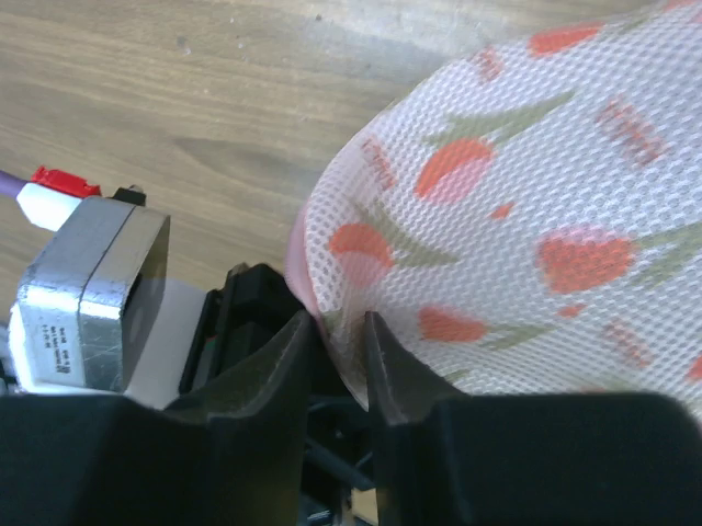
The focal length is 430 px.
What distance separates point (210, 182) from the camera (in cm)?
27.0

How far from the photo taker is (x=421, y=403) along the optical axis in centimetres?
7.2

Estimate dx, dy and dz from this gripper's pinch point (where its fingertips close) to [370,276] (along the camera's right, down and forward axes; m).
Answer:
(0.012, -0.016, 0.004)

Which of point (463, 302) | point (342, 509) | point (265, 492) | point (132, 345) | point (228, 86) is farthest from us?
point (228, 86)

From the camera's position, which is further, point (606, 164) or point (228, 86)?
point (228, 86)

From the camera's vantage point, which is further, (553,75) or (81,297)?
(553,75)

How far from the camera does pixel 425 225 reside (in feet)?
0.489

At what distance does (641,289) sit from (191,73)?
0.247 m

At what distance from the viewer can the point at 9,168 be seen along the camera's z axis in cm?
35.2

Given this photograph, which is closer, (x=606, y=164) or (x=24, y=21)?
(x=606, y=164)

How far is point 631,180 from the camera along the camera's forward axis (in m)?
0.131

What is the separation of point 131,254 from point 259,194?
15.4cm

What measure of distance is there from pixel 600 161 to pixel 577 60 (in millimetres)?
33

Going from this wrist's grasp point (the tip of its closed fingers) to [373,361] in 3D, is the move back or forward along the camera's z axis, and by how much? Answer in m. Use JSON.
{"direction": "back", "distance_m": 0.048}

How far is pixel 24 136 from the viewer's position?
0.328 m

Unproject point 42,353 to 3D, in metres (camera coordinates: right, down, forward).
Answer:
(-0.081, 0.023, 0.110)

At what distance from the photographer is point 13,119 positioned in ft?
1.072

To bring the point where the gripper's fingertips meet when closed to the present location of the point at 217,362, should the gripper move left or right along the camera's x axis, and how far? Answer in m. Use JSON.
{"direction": "left", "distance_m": 0.038}

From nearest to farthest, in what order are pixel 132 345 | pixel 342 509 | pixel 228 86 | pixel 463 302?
pixel 132 345, pixel 463 302, pixel 342 509, pixel 228 86

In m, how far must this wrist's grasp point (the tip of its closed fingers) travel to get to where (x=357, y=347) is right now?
0.012

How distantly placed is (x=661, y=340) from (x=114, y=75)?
320 millimetres

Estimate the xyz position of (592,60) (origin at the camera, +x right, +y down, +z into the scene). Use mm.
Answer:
(75, -64, 133)

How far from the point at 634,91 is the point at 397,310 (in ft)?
0.332

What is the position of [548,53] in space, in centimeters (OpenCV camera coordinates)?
(6.3, -6.8, 13.7)

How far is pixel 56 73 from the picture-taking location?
0.955 feet

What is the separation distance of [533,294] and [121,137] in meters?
0.278

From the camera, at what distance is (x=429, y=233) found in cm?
14.9
